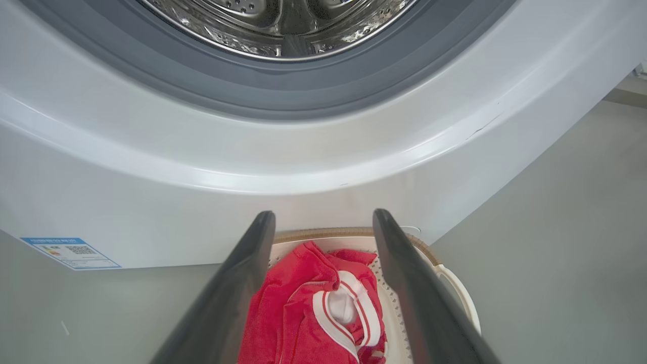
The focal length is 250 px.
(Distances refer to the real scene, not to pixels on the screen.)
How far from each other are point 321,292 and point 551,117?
31.2 centimetres

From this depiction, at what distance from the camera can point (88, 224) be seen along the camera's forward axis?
26.5 cm

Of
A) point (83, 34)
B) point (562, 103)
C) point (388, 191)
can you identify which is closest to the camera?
point (83, 34)

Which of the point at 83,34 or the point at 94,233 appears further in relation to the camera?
the point at 94,233

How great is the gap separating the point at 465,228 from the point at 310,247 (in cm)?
26.7

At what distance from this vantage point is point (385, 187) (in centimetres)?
29.3

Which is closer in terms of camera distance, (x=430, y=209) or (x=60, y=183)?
(x=60, y=183)

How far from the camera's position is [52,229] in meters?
0.262

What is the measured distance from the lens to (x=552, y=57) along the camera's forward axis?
0.184m

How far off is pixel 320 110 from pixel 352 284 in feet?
0.757

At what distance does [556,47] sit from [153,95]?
0.323 m

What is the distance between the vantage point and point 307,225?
0.336 meters

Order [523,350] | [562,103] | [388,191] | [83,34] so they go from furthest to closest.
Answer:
[523,350]
[388,191]
[562,103]
[83,34]

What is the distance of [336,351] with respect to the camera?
0.298 m

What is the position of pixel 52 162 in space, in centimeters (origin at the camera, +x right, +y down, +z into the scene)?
(-22.5, -2.6, 19.0)

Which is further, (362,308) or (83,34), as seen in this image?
(362,308)

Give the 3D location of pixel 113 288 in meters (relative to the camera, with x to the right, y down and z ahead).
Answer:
(-0.321, 0.146, 0.360)

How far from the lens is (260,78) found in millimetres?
210

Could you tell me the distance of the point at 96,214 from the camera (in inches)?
9.92

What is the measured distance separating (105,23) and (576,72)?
358 mm

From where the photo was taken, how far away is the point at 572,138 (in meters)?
0.233

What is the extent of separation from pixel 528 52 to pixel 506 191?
0.600ft

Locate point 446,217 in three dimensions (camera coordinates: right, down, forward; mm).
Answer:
(187, 37, 374)
